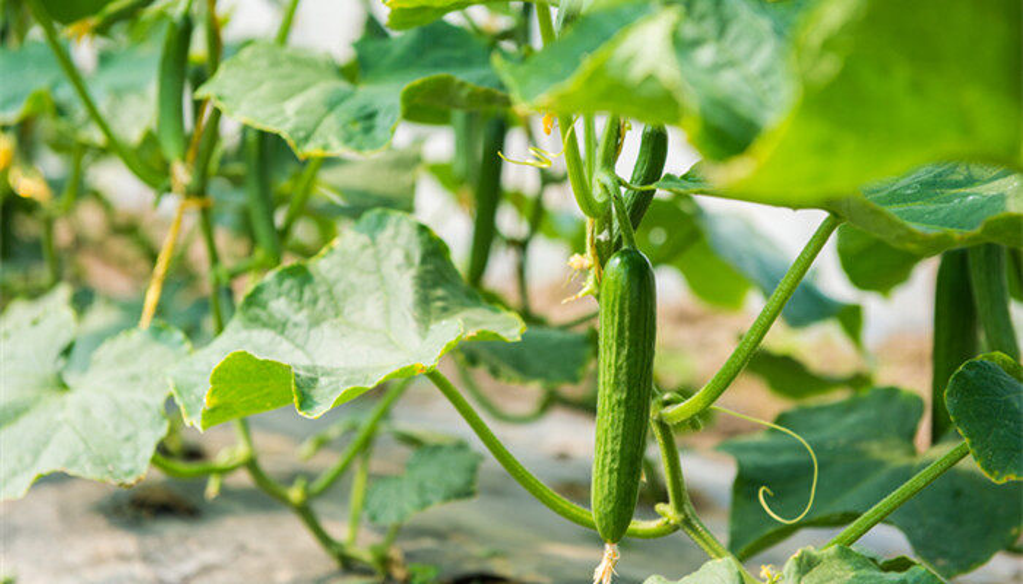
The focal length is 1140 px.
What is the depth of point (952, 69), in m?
0.33
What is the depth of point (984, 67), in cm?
32.8
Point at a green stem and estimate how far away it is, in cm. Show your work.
Position in the image: (526, 475)
Endpoints: (427, 375), (661, 536)
Apparent span = √((661 - 427)² + (536 - 375)²) = 284 px
Real span ≈ 12.7 cm
Depth = focal length × real span / apparent span = 1140 × 12.7 / 284 = 51.0 cm
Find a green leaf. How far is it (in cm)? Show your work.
Position in the image: (339, 326)
Endpoints: (176, 393), (459, 276)
Apparent span = √((459 - 176)² + (393 - 276)²) = 306 px
Real span ≈ 15.8 cm
Depth = focal length × real span / apparent span = 1140 × 15.8 / 306 = 58.9 cm
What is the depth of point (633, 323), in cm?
45.0
